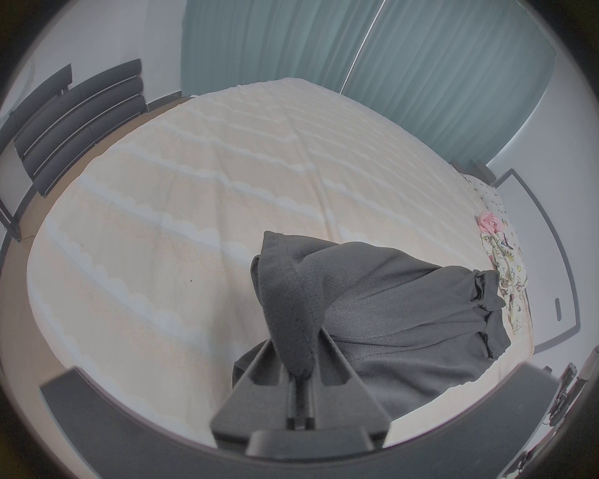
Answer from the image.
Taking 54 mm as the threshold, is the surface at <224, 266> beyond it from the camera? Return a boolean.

True

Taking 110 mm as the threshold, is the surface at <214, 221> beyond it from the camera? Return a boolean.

True

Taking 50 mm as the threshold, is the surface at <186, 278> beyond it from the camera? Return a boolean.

True

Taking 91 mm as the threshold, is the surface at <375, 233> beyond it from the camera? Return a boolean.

True

